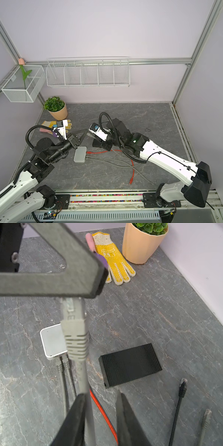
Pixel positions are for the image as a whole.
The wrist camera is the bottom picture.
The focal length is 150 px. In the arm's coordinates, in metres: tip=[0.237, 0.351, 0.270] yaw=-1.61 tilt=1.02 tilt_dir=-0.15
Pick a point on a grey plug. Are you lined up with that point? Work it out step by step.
Grey plug: pixel (72, 320)
Where the gripper would land, going straight down: (77, 409)
Offset right in the picture ≈ -0.020 m
Offset up in the picture ≈ 0.030 m
Picture right, in the arm's axes = (cos(yaw), sin(yaw)) = (cos(-1.61), sin(-1.61)) = (-0.039, -0.999)
Picture up, in the arm's axes = (-sin(yaw), cos(yaw)) = (0.999, -0.039)
Move = offset right × picture right + offset up × picture up = -0.020 × (-0.039, -0.999) + 0.030 × (0.999, -0.039) = (0.031, 0.019) m
New position = tip + move = (0.237, 0.351) + (0.031, 0.019) = (0.268, 0.370) m
Distance to move = √(0.031² + 0.019²) = 0.036 m
Lined up (within 0.02 m)? 0.036 ≥ 0.02, so no
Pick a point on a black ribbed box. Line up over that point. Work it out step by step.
Black ribbed box: pixel (130, 365)
Where the gripper would land, going straight down: (77, 409)
Offset right in the picture ≈ 0.116 m
Offset up in the picture ≈ 0.084 m
Picture right, in the arm's axes = (cos(yaw), sin(yaw)) = (cos(-1.61), sin(-1.61)) = (-0.039, -0.999)
Picture up, in the arm's axes = (-sin(yaw), cos(yaw)) = (0.999, -0.039)
Move = offset right × picture right + offset up × picture up = 0.116 × (-0.039, -0.999) + 0.084 × (0.999, -0.039) = (0.079, -0.119) m
New position = tip + move = (0.237, 0.351) + (0.079, -0.119) = (0.316, 0.232) m
Distance to move = √(0.079² + (-0.119)²) = 0.143 m
Lined up already (within 0.02 m)? 0.143 ≥ 0.02, so no
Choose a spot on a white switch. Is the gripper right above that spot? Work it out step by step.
White switch: pixel (53, 340)
Where the gripper would land, going straight down: (77, 409)
Offset right in the picture ≈ -0.066 m
Offset up in the picture ≈ 0.130 m
Picture right, in the arm's axes = (cos(yaw), sin(yaw)) = (cos(-1.61), sin(-1.61)) = (-0.039, -0.999)
Picture up, in the arm's axes = (-sin(yaw), cos(yaw)) = (0.999, -0.039)
Move = offset right × picture right + offset up × picture up = -0.066 × (-0.039, -0.999) + 0.130 × (0.999, -0.039) = (0.132, 0.061) m
New position = tip + move = (0.237, 0.351) + (0.132, 0.061) = (0.369, 0.412) m
Distance to move = √(0.132² + 0.061²) = 0.145 m
Lined up (within 0.02 m)? 0.145 ≥ 0.02, so no
